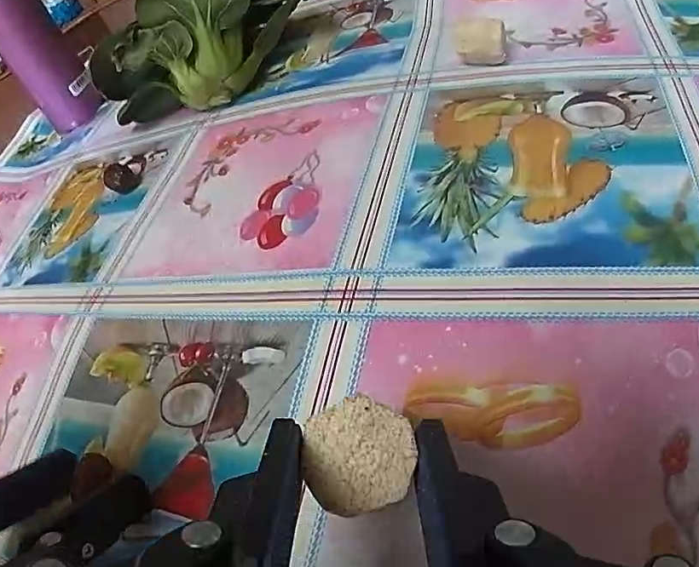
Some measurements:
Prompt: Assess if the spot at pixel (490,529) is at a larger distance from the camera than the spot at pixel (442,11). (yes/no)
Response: no

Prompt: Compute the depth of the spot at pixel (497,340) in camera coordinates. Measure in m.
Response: Estimated at 0.164 meters.

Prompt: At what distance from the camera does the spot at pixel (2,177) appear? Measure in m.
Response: The spot at pixel (2,177) sits about 0.438 meters away.

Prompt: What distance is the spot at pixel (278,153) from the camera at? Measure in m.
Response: 0.276 meters, roughly.

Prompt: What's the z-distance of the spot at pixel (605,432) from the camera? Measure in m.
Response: About 0.133 meters.

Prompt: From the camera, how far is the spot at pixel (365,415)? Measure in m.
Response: 0.117 meters, roughly.

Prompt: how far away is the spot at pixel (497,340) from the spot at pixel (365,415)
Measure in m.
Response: 0.066 meters or so.

